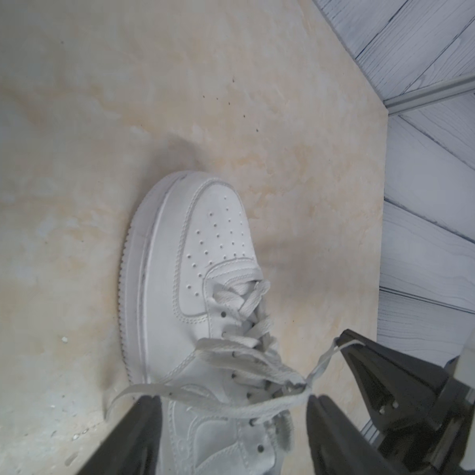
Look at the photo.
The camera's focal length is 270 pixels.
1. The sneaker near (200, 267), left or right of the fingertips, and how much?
0.018 m to the left
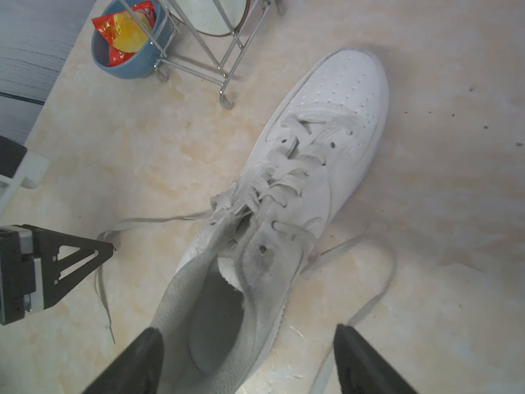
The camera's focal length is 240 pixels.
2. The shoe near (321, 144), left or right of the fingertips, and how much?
0.054 m to the right
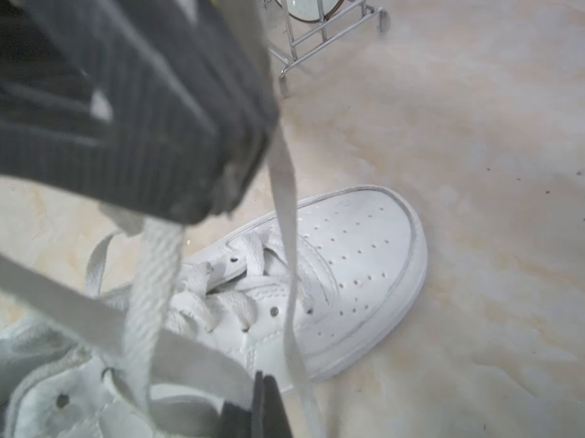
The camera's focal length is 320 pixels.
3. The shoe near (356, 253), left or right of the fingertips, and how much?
0.048 m to the right
